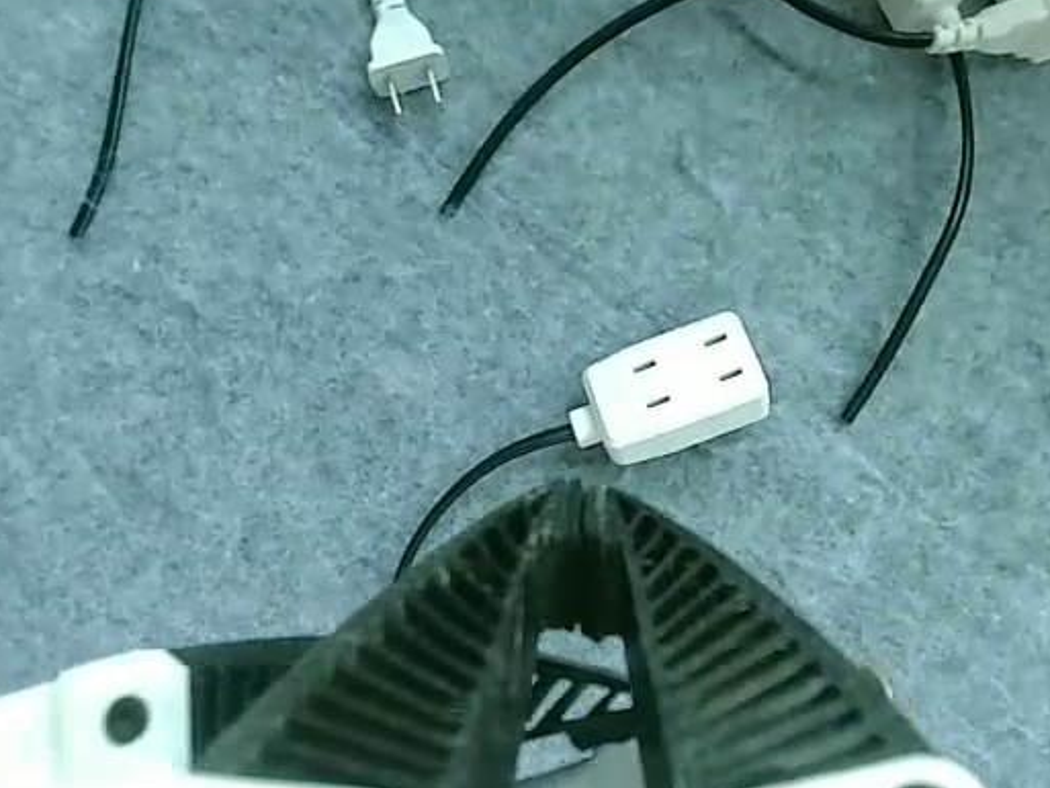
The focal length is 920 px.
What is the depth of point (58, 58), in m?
0.285
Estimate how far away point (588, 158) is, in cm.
28.6
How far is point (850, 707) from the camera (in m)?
0.086
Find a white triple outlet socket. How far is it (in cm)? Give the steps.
Position in the image: (676, 387)
Endpoints: (574, 428), (758, 359)
Apparent size = sqrt((758 - 574)**2 + (428 - 359)**2) = 197 px
True size ~ 5.5 cm
Depth = focal length * true size / apparent size = 920 * 5.5 / 197 = 25.7 cm
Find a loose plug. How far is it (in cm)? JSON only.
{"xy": [408, 62], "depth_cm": 27.9}
